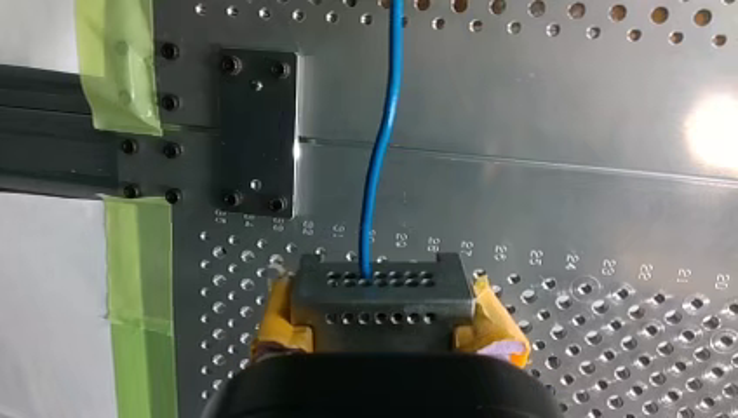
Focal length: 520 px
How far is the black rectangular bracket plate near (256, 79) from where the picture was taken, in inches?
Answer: About 12in
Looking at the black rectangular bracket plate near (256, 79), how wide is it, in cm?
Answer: About 5cm
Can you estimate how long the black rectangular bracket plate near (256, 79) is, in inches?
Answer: About 4in
